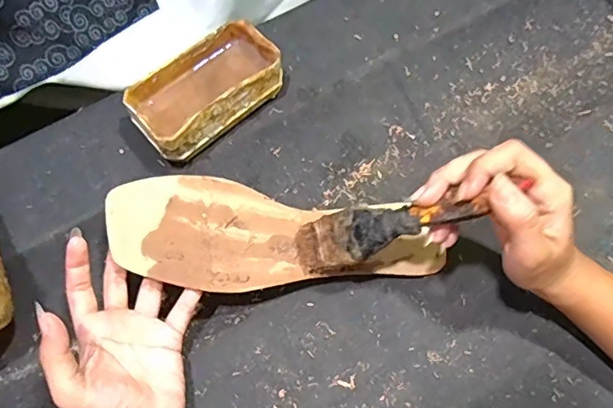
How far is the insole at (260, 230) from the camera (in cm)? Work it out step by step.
Edge pixels: (110, 251), (445, 251)
Actual size ~ 25.0 cm
Size in the image = 445 - 110 = 335 px
Focal length ~ 520 px
Distance = focal length * actual size / size in the image = 520 * 25.0 / 335 = 38.8 cm
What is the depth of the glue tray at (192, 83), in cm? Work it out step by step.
Edge pixels: (143, 135), (271, 41)
Actual size ~ 13.4 cm
Size in the image = sqrt((271 - 143)**2 + (135 - 41)**2) = 159 px
Distance = focal length * actual size / size in the image = 520 * 13.4 / 159 = 43.8 cm
